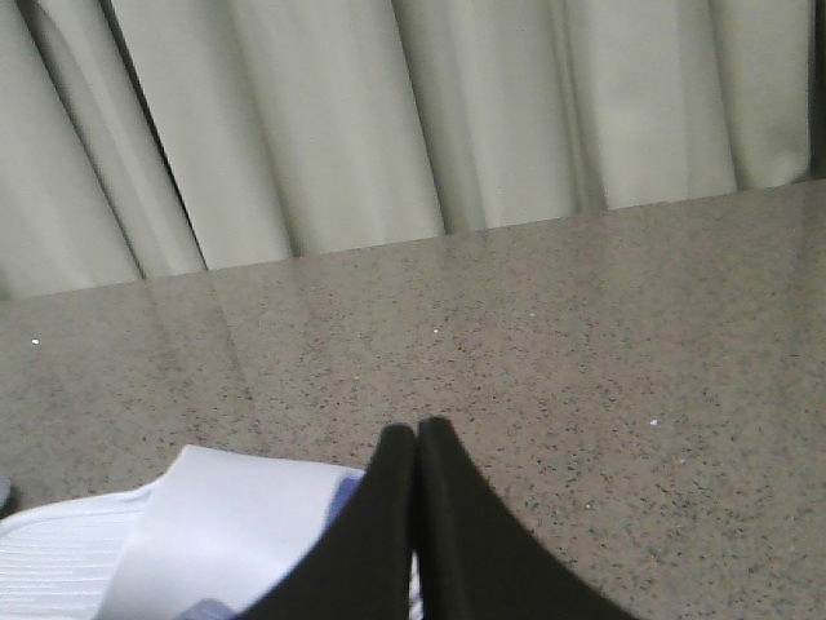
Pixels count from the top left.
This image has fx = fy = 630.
Operator: left/right + up/down from the gripper axis to the slipper near (199, 541)
Use inches. Answer in JSON. Count right and down as positive.
Robot: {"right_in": -3.4, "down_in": 4.2}
Operator: What's the camera's distance to the slipper near (199, 541) in inches? Answer in JSON.
Robot: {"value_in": 9.9}
